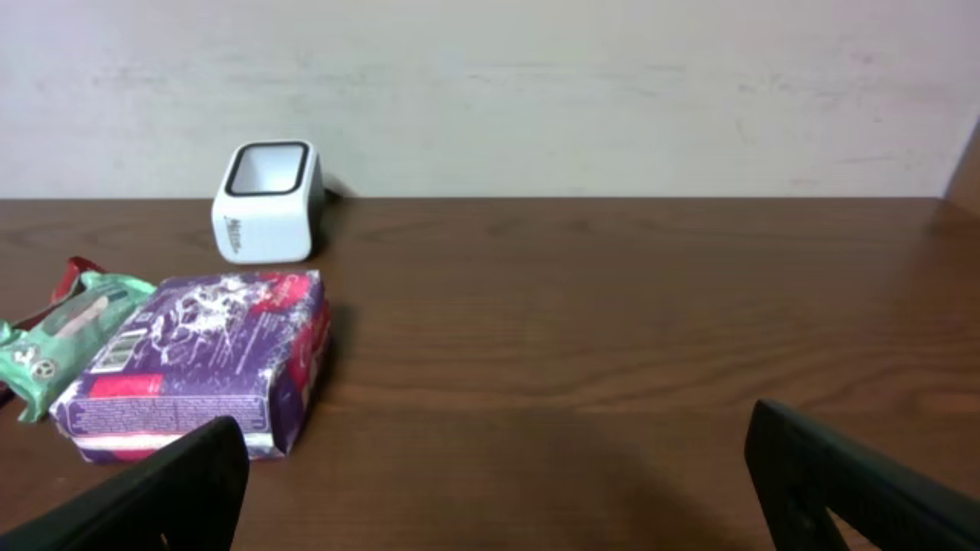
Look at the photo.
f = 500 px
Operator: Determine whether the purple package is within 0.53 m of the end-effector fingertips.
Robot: Yep
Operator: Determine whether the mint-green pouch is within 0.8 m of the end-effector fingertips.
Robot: Yep
